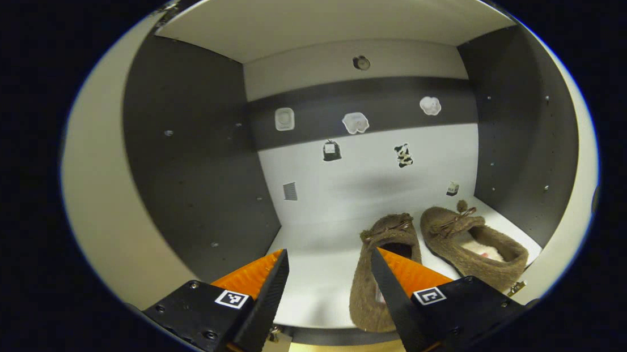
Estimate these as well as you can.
Input: Which of the two, the spot at pixel (x=318, y=291) or the spot at pixel (x=240, y=121), is further from the camera?
Output: The spot at pixel (x=240, y=121).
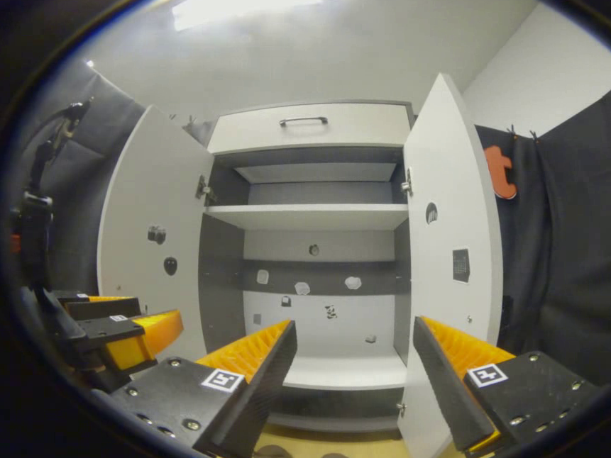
Input: Which of the two, the spot at pixel (x=360, y=90) or the spot at pixel (x=347, y=57), is further from the camera?
Output: The spot at pixel (x=360, y=90).
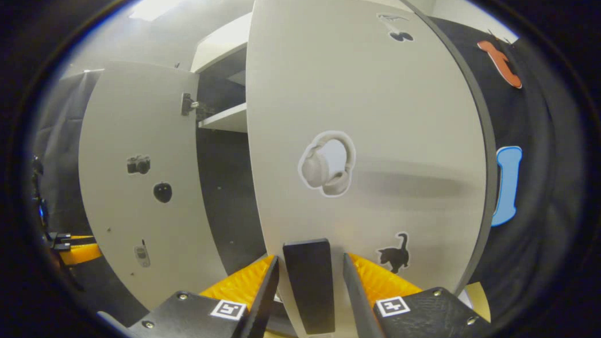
Input: Which of the two, the spot at pixel (x=199, y=125) or the spot at pixel (x=262, y=126), is further from the camera?
Output: The spot at pixel (x=199, y=125).
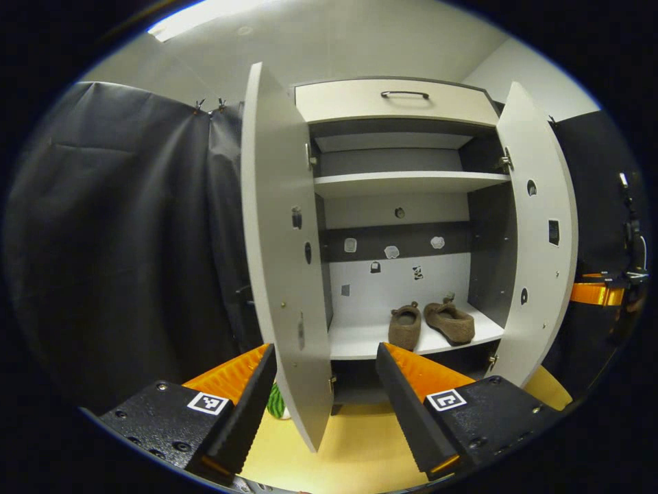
Input: Which of the two, the spot at pixel (x=291, y=289) or the spot at pixel (x=434, y=155), is further from the camera?
Output: The spot at pixel (x=434, y=155).
